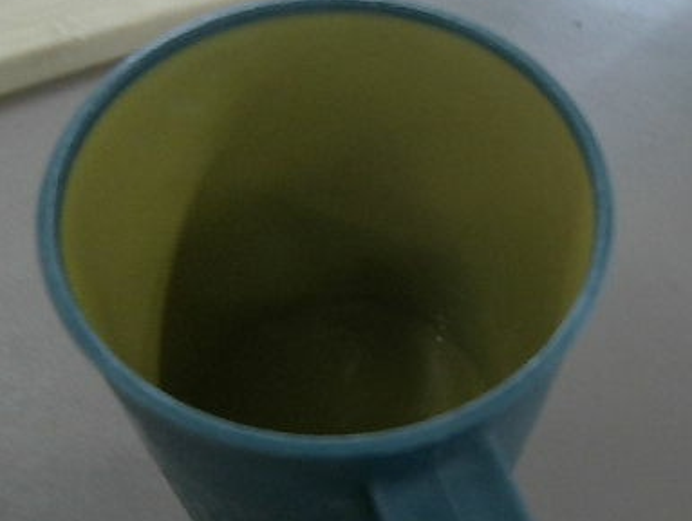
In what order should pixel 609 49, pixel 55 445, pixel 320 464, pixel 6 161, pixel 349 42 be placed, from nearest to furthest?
pixel 320 464 → pixel 349 42 → pixel 55 445 → pixel 6 161 → pixel 609 49

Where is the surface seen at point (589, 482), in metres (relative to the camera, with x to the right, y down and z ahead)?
(0.079, 0.072, 0.270)

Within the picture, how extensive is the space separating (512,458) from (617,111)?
16.06 inches

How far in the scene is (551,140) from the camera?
0.126 meters

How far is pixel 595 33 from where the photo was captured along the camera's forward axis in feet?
1.885

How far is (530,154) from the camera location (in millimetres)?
132

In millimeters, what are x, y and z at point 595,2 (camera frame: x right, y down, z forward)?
(189, -196, 624)

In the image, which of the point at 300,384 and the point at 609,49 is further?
the point at 609,49

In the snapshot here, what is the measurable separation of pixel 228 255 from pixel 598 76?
1.364 feet

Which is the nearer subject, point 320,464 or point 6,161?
point 320,464

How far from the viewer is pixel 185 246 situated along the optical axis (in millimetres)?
153

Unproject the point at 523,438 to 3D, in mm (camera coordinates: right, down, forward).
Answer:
(25, 25, 118)

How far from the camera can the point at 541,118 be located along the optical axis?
127mm

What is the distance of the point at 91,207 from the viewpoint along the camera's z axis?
0.125m

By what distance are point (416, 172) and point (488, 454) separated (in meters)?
0.070

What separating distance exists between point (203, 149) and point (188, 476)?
0.188 feet

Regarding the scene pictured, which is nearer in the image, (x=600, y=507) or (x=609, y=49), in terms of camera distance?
(x=600, y=507)

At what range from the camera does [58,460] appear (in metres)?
0.240

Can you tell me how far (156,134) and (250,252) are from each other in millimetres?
38

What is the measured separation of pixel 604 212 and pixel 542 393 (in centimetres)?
2.6

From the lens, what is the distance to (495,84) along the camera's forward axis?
0.430ft

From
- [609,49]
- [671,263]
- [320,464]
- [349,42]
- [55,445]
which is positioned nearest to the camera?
[320,464]

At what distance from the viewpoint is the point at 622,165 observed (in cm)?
43.7
